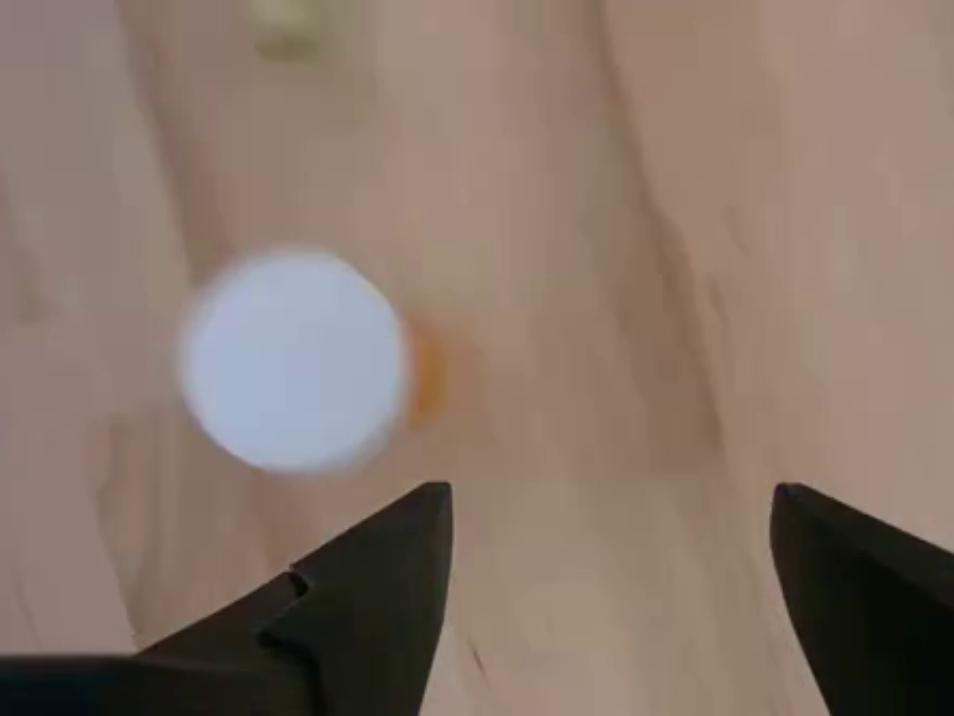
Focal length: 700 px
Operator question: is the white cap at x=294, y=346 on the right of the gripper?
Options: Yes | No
No
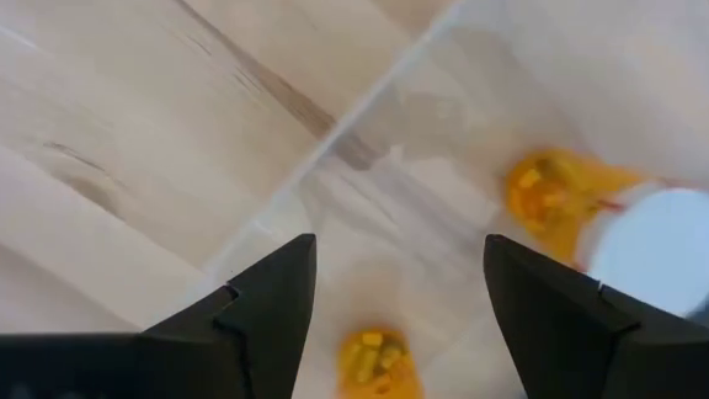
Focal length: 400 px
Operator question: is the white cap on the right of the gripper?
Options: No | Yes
Yes
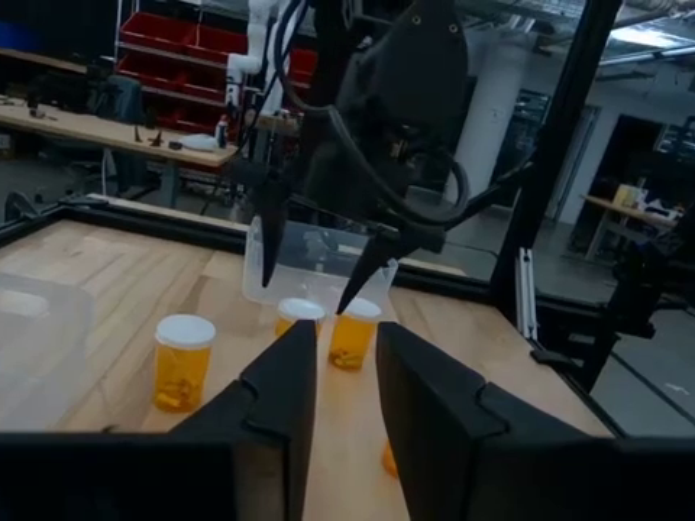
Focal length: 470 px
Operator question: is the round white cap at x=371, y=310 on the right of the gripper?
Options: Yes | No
Yes
